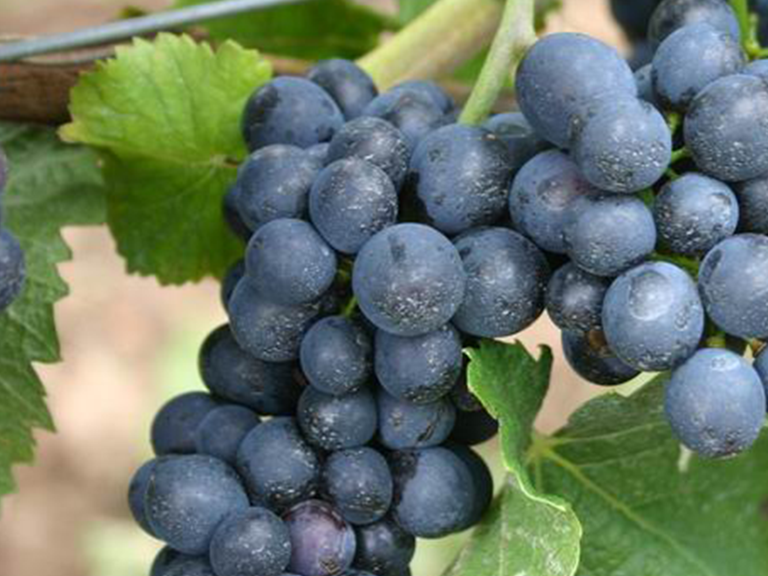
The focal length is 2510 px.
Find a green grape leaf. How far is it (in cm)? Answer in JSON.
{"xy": [167, 150], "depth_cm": 37.2}
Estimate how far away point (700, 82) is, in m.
0.325
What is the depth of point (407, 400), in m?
0.331
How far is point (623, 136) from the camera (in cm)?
31.5
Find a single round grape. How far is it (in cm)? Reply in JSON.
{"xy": [566, 81], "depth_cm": 32.3}
